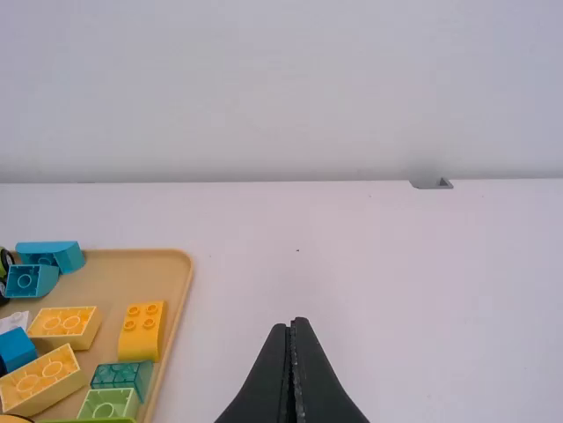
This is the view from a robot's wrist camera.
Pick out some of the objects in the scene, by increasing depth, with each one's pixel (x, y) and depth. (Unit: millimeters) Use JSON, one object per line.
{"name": "teal transparent toy block", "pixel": [104, 403], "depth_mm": 234}
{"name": "light orange toy block", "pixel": [32, 389], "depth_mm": 245}
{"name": "teal transparent toy block", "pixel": [136, 375], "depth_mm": 251}
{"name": "light orange toy block", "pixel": [142, 333], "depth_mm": 288}
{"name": "light orange toy block", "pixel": [52, 328], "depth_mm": 289}
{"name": "blue toy block", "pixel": [23, 281], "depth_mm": 342}
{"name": "beige tray", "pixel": [110, 280], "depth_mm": 369}
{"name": "blue toy block", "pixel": [68, 256], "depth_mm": 370}

